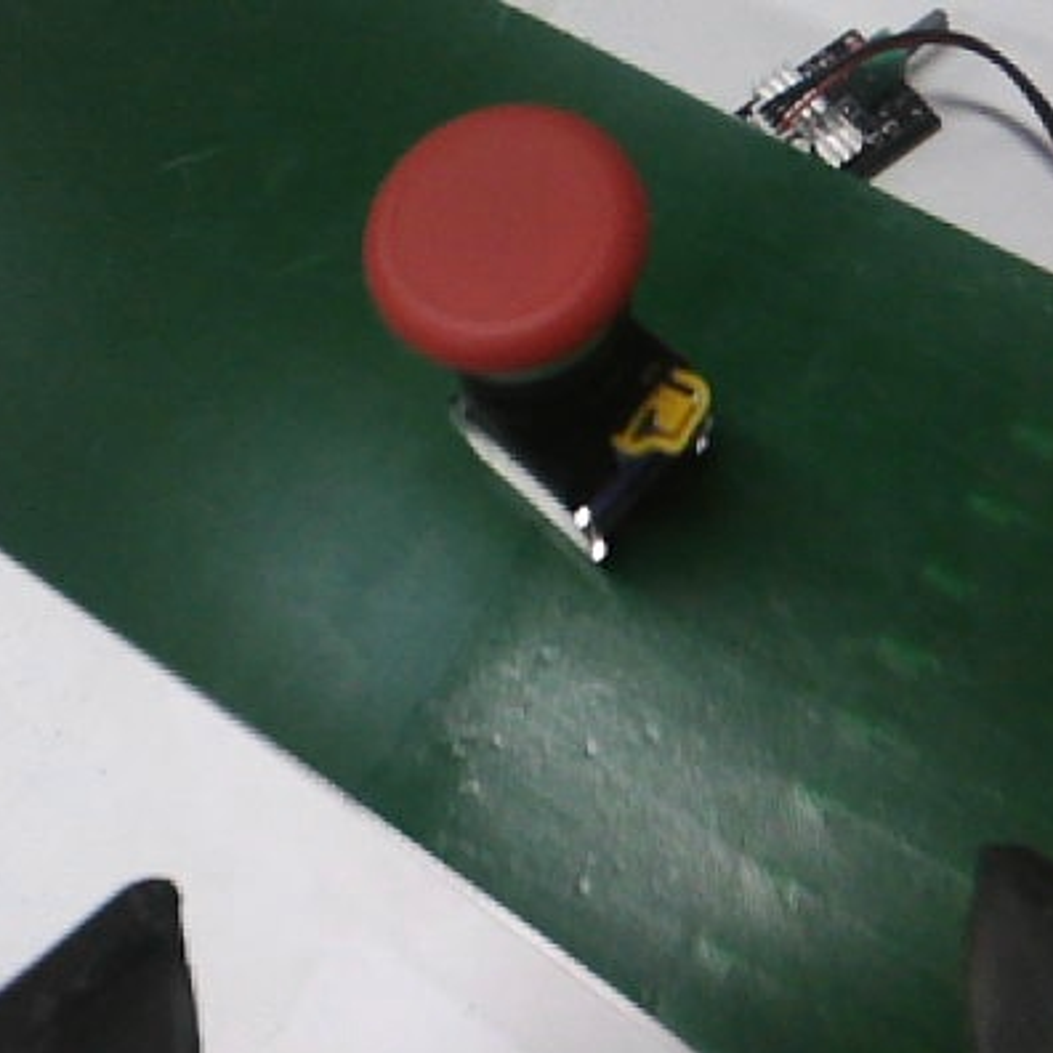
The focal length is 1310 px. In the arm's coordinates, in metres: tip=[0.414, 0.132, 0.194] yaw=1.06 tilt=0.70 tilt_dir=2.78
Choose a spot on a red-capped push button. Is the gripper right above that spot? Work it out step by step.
Red-capped push button: pixel (506, 227)
Where the gripper would land: (678, 1008)
Error right in the image ≈ -0.011 m
Error up in the image ≈ 0.091 m
Image right, in the arm's axes = (cos(yaw), sin(yaw)) = (cos(1.06), sin(1.06)) = (0.489, 0.872)
Image up, in the arm's axes = (-sin(yaw), cos(yaw)) = (-0.872, 0.489)
Move = error right · image right + error up · image up = -0.011 · (0.489, 0.872) + 0.091 · (-0.872, 0.489) = (-0.085, 0.035) m
Target = tip + move = (0.414, 0.132) + (-0.085, 0.035) = (0.329, 0.167) m
Distance to move = √((-0.085)² + 0.035²) = 0.092 m
Lined up (within 0.02 m)? 0.092 ≥ 0.02, so no
